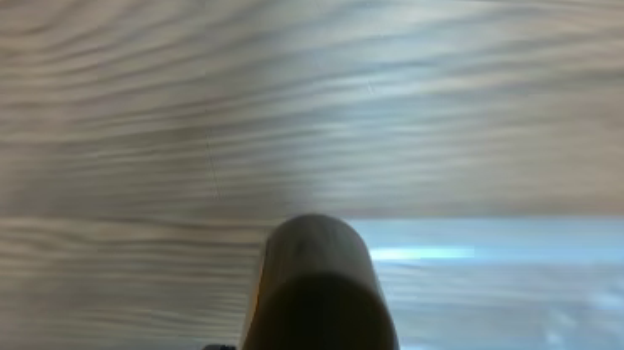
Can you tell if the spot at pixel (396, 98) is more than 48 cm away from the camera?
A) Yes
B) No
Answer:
B) No
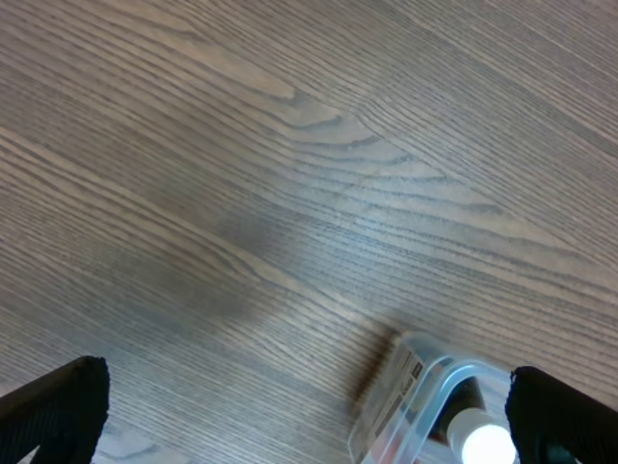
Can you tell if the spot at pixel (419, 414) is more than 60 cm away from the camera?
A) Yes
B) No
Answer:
B) No
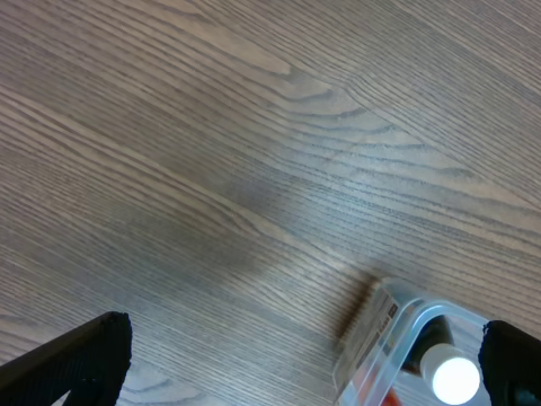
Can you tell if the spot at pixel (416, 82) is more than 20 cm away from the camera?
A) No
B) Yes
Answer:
B) Yes
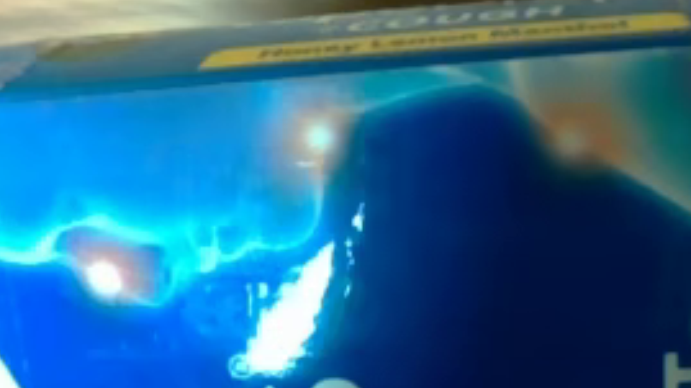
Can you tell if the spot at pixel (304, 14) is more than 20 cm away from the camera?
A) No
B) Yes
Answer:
A) No
